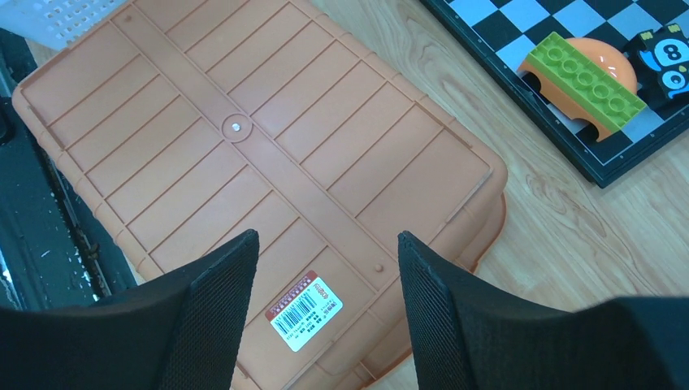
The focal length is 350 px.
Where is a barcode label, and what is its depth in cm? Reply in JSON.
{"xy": [300, 317], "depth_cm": 20.6}
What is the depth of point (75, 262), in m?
0.33
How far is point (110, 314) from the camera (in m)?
0.06
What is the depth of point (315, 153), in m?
0.23
